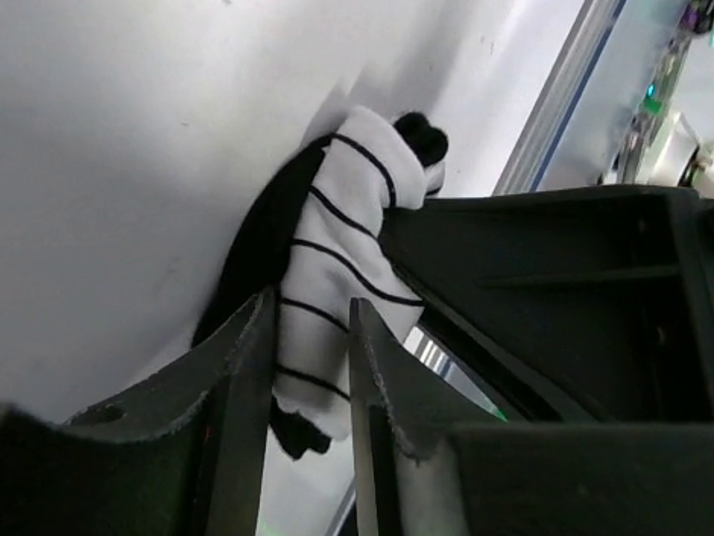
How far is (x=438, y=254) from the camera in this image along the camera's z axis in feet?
0.520

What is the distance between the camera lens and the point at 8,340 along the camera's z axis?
0.102 m

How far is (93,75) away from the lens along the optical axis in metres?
0.093

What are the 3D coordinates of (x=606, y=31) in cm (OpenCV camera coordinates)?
(17.4, -16.5, 40.9)

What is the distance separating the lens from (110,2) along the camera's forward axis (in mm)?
89

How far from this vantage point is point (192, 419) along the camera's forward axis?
0.259ft

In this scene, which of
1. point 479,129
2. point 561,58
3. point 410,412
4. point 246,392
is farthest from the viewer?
point 561,58

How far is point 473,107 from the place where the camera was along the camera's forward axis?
25.6cm

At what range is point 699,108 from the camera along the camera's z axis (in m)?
1.612

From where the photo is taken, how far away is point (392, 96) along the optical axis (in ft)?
0.612

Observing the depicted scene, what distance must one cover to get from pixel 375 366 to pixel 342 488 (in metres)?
0.276

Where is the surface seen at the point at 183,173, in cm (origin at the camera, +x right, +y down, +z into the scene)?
(-3.6, -1.9, 12.1)

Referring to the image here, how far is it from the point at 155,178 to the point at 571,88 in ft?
1.172

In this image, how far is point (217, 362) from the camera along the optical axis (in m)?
0.105

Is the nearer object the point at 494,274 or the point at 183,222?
the point at 183,222

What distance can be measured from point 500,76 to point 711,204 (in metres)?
0.140

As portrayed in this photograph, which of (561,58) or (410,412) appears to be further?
(561,58)

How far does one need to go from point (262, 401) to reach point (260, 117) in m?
0.066

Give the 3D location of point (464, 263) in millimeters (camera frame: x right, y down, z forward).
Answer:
(28, -1, 158)

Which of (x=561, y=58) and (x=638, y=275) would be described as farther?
(x=561, y=58)

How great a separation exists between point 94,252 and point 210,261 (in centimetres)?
3.6

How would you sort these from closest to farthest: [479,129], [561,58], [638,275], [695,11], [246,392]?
[246,392] < [638,275] < [479,129] < [561,58] < [695,11]

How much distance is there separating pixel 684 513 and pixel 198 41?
10.6cm
